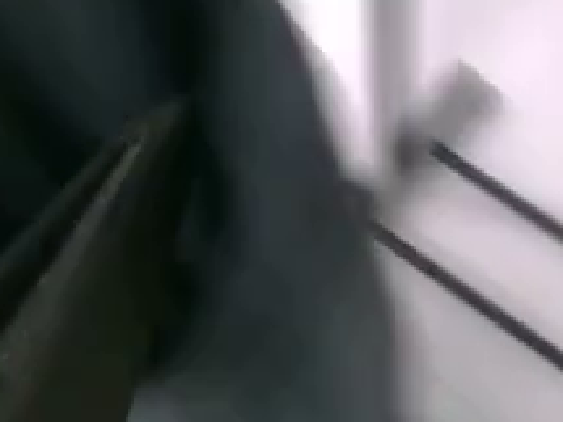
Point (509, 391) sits 39.1 in from the camera.
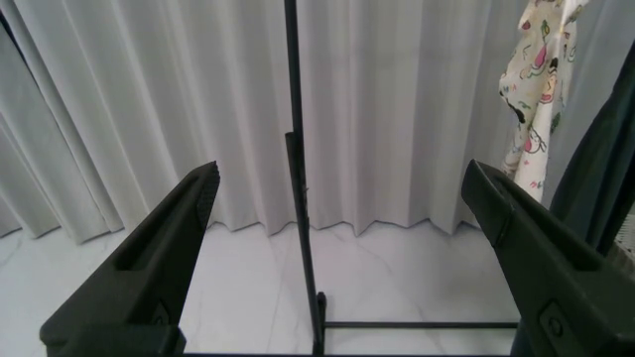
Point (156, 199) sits 58.9 in from the camera.
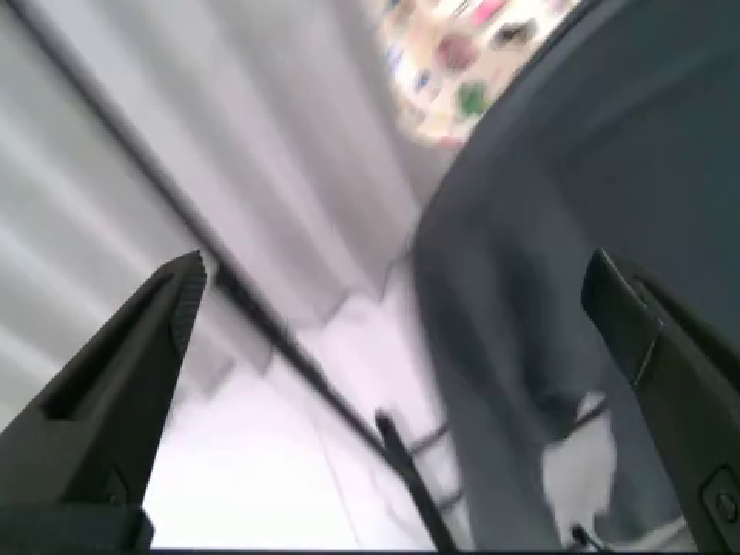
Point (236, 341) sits 56.6 in from the camera.
